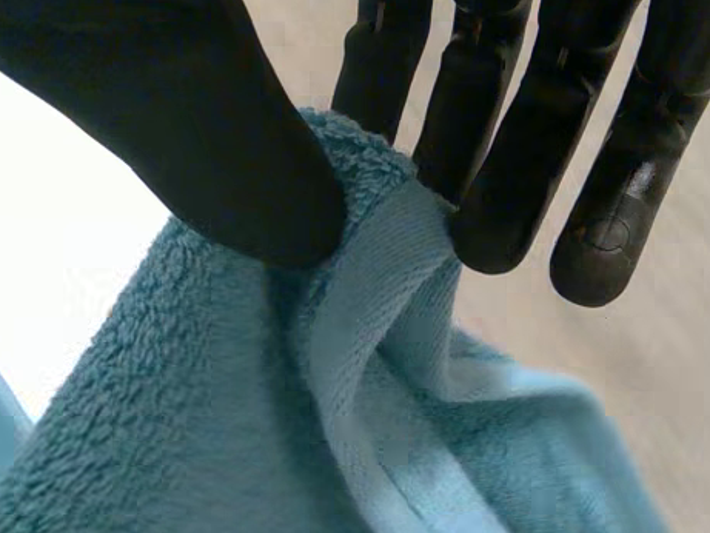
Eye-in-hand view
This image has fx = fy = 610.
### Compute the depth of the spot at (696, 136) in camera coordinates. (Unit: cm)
47.6 centimetres.

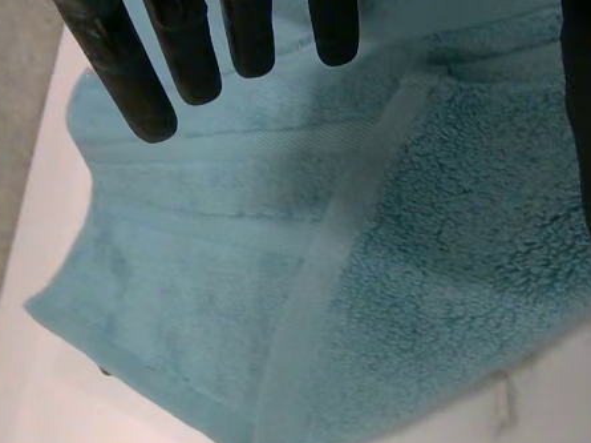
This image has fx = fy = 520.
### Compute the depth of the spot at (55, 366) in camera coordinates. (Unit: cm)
42.9 centimetres.

